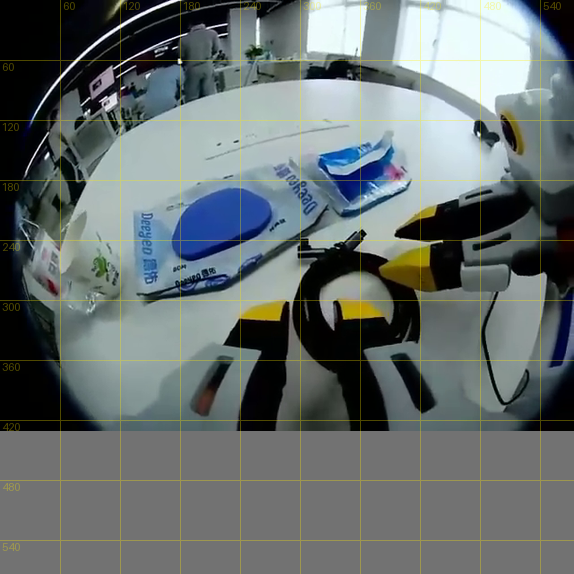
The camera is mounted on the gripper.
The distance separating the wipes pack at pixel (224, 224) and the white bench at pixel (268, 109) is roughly 38.7 cm.
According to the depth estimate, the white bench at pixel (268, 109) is 42.7 cm from the camera.
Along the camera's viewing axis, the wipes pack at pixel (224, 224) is 17.7 cm out.
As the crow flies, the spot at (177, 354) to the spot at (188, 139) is 39.8 cm.
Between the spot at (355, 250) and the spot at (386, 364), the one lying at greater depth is the spot at (355, 250).
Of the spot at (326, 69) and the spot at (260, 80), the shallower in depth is the spot at (326, 69).
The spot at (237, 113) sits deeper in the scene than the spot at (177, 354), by 30.9 cm.
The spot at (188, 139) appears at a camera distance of 33.2 cm.
